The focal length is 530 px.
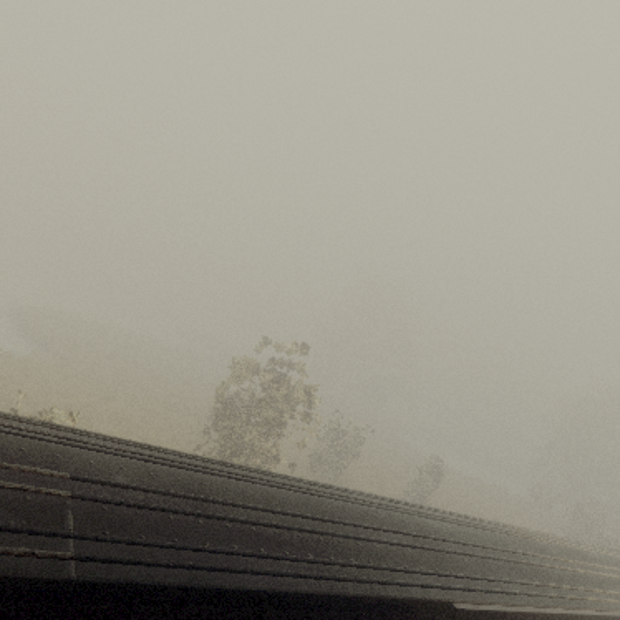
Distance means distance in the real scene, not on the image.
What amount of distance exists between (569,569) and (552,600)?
214 centimetres

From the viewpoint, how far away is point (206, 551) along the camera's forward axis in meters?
5.72

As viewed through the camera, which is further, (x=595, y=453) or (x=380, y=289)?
(x=380, y=289)

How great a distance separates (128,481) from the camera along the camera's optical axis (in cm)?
625

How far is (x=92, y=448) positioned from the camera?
670cm

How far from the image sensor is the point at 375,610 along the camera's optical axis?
6.44 meters

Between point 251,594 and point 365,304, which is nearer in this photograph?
point 251,594

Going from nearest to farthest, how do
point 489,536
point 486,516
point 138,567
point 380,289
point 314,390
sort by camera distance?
point 138,567 → point 489,536 → point 314,390 → point 486,516 → point 380,289

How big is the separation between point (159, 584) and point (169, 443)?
22.1 m

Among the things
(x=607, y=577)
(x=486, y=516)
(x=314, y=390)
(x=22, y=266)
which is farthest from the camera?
(x=22, y=266)

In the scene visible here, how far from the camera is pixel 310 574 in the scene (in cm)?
616

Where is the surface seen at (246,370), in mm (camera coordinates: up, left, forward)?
(-2227, 2184, 20891)

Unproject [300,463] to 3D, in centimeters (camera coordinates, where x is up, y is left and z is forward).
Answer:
(-917, 21, 3344)

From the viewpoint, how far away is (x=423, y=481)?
33390 millimetres

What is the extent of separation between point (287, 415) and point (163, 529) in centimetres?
1415

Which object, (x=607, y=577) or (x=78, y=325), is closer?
(x=607, y=577)

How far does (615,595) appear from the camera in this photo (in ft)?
34.4

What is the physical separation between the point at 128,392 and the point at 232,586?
94.8 ft
